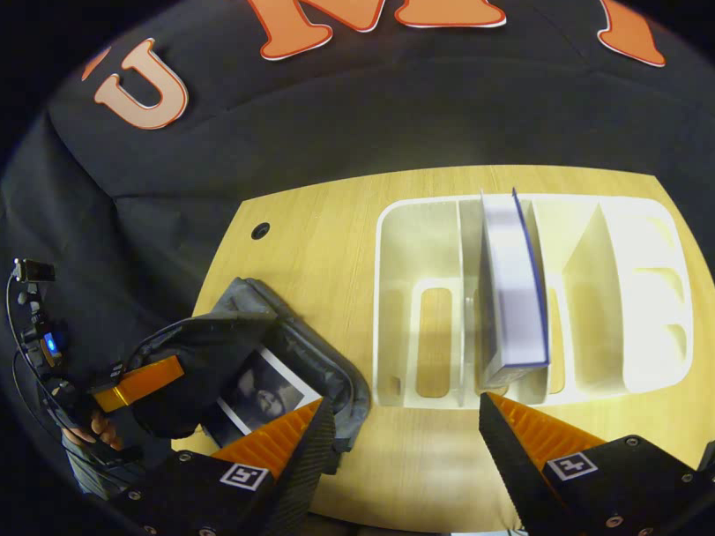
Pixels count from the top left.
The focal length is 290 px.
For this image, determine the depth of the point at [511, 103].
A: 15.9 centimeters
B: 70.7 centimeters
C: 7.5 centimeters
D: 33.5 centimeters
D: 33.5 centimeters
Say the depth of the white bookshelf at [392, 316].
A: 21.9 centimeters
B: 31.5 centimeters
B: 31.5 centimeters
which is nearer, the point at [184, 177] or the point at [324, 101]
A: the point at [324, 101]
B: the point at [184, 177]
A: the point at [324, 101]
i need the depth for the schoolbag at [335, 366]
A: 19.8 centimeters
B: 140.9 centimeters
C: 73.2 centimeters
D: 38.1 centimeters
D: 38.1 centimeters
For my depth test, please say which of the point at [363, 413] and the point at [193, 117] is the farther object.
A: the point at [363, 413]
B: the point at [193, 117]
B: the point at [193, 117]
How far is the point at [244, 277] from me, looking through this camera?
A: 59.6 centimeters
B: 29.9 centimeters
A: 59.6 centimeters
